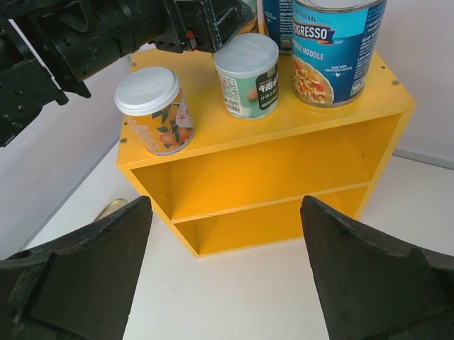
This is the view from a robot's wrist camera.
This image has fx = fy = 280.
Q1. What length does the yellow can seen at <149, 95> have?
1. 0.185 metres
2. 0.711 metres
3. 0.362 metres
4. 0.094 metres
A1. 4. 0.094 metres

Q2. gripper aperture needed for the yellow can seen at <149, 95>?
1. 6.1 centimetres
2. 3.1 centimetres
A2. 1. 6.1 centimetres

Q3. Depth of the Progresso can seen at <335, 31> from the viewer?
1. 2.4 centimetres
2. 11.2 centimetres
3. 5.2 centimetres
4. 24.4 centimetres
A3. 4. 24.4 centimetres

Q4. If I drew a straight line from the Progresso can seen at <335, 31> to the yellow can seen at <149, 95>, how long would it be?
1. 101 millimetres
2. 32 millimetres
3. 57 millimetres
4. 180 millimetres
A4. 4. 180 millimetres

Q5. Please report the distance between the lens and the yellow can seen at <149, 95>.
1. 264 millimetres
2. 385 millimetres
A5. 1. 264 millimetres

